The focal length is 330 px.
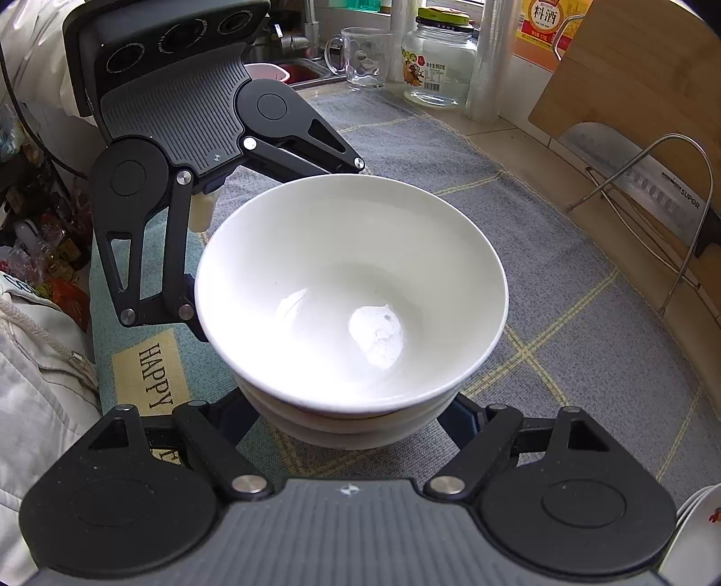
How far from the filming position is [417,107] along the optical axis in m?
0.40

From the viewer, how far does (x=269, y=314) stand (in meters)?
0.13

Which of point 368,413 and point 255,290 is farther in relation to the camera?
point 255,290

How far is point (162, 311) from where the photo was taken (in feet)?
0.43

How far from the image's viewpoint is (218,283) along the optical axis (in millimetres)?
105

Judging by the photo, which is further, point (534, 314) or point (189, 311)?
point (534, 314)

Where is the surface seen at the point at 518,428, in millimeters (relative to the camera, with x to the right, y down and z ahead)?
(48, 33, 81)

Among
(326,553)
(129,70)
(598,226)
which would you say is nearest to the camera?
(326,553)

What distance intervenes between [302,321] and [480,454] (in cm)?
8.9

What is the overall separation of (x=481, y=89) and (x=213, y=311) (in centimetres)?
44.7

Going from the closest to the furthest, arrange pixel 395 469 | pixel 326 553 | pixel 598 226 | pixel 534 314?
pixel 326 553 < pixel 395 469 < pixel 534 314 < pixel 598 226

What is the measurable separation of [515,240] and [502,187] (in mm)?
77

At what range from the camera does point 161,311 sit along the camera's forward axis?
5.21 inches

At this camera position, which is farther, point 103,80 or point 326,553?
point 103,80

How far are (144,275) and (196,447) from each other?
208mm

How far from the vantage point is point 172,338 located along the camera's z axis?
20.1 cm

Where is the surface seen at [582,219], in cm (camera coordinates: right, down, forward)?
(24.1, -9.1, 27.5)

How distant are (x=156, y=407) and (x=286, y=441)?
0.09 meters

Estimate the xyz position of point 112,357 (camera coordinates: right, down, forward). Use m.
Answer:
(-0.163, 0.034, 0.190)

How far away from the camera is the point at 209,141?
0.457 ft

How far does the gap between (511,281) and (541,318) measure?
0.04m

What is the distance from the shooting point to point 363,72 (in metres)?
0.42

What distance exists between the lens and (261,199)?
0.12 meters
